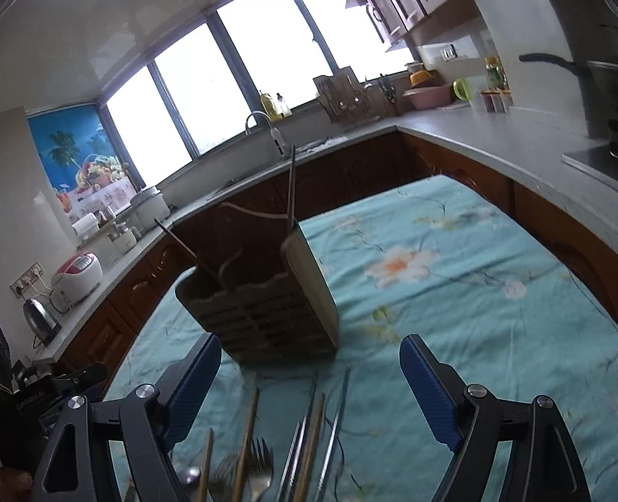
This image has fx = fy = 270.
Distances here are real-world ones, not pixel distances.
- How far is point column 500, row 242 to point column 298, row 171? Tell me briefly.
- Straight line: 42.8 in.
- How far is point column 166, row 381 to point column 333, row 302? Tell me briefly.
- Straight line: 9.7 in.
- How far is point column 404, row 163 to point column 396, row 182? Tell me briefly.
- Straight line: 4.3 in.
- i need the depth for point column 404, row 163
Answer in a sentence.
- Its depth is about 46.8 in.
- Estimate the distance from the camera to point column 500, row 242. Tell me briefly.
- Approximately 11.3 in.
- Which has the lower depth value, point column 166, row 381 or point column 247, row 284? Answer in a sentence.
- It's point column 166, row 381.
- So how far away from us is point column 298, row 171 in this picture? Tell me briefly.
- Close to 49.7 in.
